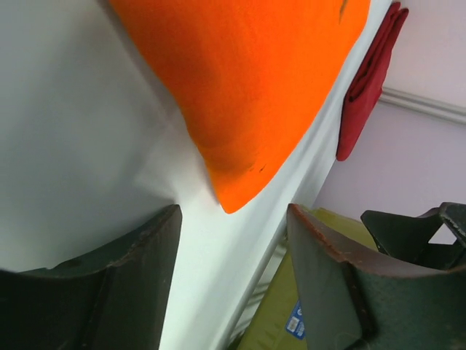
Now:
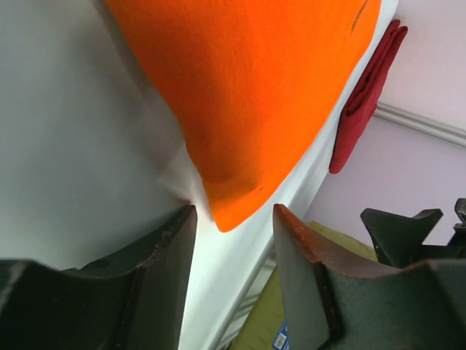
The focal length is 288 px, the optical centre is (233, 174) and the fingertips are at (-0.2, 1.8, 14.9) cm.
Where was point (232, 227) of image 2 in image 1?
[237, 208]
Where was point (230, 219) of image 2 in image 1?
[234, 200]
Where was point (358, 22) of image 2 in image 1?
[347, 5]
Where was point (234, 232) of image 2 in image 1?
[239, 214]
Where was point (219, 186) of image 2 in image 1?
[220, 167]
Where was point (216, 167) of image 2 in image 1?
[216, 148]
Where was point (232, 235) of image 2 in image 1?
[238, 217]
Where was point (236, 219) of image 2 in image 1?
[240, 200]
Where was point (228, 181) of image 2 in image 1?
[228, 162]
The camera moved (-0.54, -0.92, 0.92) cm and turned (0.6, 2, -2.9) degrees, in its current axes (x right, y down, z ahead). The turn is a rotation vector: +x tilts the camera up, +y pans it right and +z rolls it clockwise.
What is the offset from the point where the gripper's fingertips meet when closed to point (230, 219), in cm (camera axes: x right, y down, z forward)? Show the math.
Same point in image 1: (234, 200)
Lens distortion: small
Corrected for the turn = (234, 200) rotated by (-0.6, -2, 2.9) degrees = (223, 203)
Parallax in y = 203 - 219 = -16 px
Pixels from centre = 203 - 174 = 29 px
Depth = (focal length · move down - pixels from centre · move ahead) / parallax = (288 · (-0.92) - 29 · 0.92) / (-16) = (-264.96 - 26.68) / (-16) = -291.64 / (-16) = 18.2 cm
Right of the camera = (x - centre x) · depth / focal length = (230 - 233) · 18.2 / 288 = -0.2 cm
Down from the camera = (y - centre y) · depth / focal length = (219 - 174) · 18.2 / 288 = 2.8 cm
Offset = (right, down, depth) - fingertips = (-0.2, 2.8, 18.2) - (-0.2, 1.8, 14.9) = (0.0, 1.0, 3.3) cm
Between the fingers? no
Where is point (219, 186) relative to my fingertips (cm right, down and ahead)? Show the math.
Same point in image 1: (220, 167)
Lens distortion: small
Corrected for the turn = (220, 167) rotated by (-0.6, -2, 2.9) degrees = (210, 169)
Parallax in y = 169 - 186 = -17 px
Pixels from centre = 169 - 174 = -5 px
Depth = (focal length · move down - pixels from centre · move ahead) / parallax = (288 · (-0.92) - (-5) · 0.92) / (-17) = (-264.96 - (-4.6)) / (-17) = -260.36 / (-17) = 15.3 cm
Right of the camera = (x - centre x) · depth / focal length = (219 - 233) · 15.3 / 288 = -0.7 cm
Down from the camera = (y - centre y) · depth / focal length = (186 - 174) · 15.3 / 288 = 0.6 cm
Offset = (right, down, depth) - fingertips = (-0.7, 0.6, 15.3) - (-0.2, 1.8, 14.9) = (-0.5, -1.2, 0.4) cm
Between the fingers? maybe
